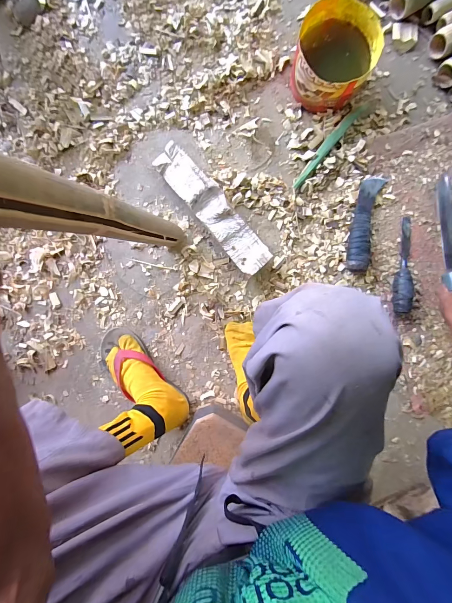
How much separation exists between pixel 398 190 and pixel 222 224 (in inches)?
14.85

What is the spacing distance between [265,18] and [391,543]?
0.86 m

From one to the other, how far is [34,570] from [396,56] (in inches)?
37.91

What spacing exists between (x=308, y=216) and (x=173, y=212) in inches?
11.28

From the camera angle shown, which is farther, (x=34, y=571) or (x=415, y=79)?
(x=415, y=79)

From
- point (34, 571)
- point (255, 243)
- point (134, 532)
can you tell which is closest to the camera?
point (34, 571)

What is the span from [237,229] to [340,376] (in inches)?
17.26

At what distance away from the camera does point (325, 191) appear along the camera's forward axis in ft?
2.04

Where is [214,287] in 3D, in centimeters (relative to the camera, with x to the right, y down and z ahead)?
(-2.4, -3.0, 62.4)

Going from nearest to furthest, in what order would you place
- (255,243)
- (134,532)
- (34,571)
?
1. (34,571)
2. (134,532)
3. (255,243)

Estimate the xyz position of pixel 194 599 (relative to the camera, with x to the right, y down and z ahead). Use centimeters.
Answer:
(-2.7, 25.2, 24.9)

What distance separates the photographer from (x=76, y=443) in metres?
0.42

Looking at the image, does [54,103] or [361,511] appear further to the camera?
[54,103]

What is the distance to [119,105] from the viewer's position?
2.015ft

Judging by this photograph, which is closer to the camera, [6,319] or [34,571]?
[34,571]

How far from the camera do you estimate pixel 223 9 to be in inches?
23.93

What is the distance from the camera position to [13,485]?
0.738 feet

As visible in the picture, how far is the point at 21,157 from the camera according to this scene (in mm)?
611

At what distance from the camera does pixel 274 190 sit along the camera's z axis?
619 mm

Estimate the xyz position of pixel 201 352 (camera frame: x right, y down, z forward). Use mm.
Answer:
(-53, 109, 633)

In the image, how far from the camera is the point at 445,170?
0.61 m

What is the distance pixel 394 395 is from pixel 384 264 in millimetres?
279

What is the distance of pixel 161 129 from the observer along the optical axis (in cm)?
61.6
